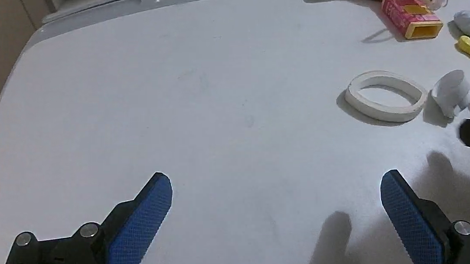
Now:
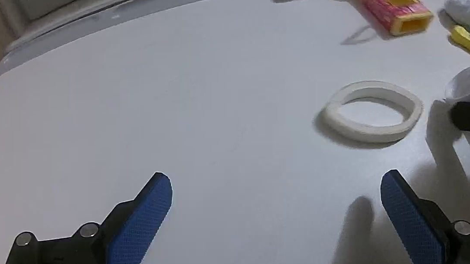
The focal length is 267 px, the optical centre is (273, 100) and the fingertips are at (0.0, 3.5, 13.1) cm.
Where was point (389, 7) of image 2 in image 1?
[405, 14]
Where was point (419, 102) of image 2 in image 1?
[424, 91]
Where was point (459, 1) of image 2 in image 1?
[467, 14]
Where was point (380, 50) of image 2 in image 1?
[394, 49]
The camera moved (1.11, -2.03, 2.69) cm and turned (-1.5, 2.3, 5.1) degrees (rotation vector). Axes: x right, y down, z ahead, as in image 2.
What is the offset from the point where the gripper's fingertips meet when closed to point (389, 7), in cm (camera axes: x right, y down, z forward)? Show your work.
Match in image 1: (405, 14)
Lens distortion: too large to triangulate
Estimated depth ≈ 18.5 cm
Right of the camera ≈ 9.1 cm
Down from the camera ≈ -7.3 cm
Offset = (right, down, depth) - fingertips = (9.1, -7.3, 18.5) - (0.0, 3.5, 13.1) = (9.1, -10.8, 5.4) cm
Between the fingers? no
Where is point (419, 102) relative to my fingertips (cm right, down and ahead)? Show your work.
Match in image 1: (424, 91)
Lens distortion: too large to triangulate
Estimated depth ≈ 14.5 cm
Right of the camera ≈ 8.8 cm
Down from the camera ≈ 0.1 cm
Offset = (right, down, depth) - fingertips = (8.8, 0.1, 14.5) - (0.0, 3.5, 13.1) = (8.8, -3.4, 1.4) cm
Between the fingers? no
